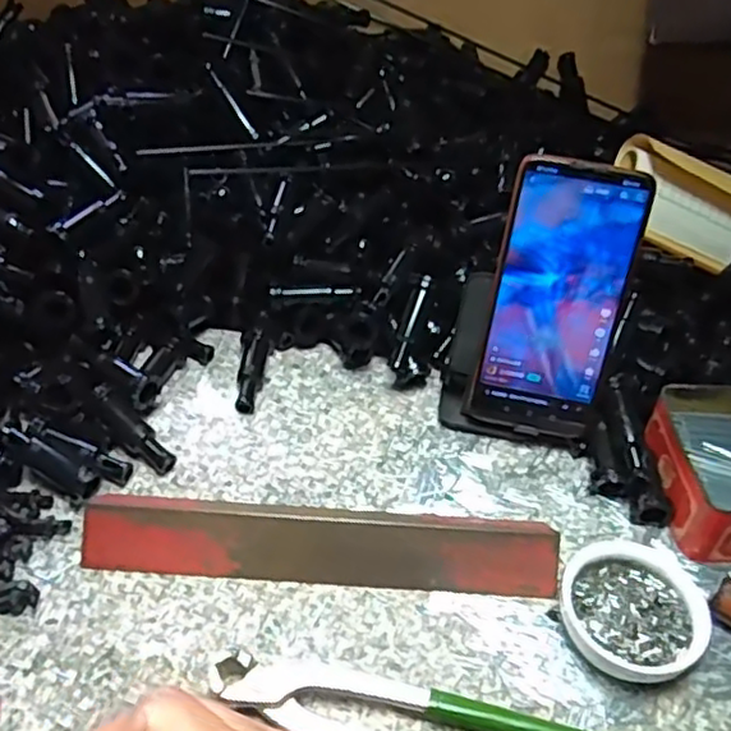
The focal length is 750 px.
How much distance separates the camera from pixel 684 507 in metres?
0.437

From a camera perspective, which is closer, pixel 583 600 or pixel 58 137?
pixel 583 600

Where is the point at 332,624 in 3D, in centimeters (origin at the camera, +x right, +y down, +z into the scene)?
(-1.7, 13.7, 39.7)

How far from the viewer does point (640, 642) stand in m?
0.384

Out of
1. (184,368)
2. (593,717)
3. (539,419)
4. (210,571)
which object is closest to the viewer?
(593,717)

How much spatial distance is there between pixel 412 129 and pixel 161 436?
0.298 m

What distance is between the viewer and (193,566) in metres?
0.410

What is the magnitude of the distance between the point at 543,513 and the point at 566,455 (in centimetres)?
5.2

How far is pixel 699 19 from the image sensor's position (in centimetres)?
52.6

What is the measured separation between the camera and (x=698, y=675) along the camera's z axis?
388 millimetres

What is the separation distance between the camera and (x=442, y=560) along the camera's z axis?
413 mm

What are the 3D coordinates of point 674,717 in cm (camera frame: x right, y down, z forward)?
(15.3, 17.4, 37.1)

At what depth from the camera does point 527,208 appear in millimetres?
439

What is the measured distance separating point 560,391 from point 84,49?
0.453 metres

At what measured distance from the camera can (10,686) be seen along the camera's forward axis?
36.4cm

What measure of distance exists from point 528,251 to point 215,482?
0.237 m

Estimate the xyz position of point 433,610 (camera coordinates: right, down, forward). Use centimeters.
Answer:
(3.7, 13.2, 40.5)

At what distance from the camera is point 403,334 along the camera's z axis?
1.680 ft

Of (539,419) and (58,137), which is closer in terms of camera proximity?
(539,419)

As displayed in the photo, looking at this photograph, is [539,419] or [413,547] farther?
[539,419]

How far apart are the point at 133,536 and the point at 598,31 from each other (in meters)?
0.534

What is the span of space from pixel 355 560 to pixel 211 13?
0.431 m

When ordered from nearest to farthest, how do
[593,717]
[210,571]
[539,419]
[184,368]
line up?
[593,717] → [210,571] → [539,419] → [184,368]
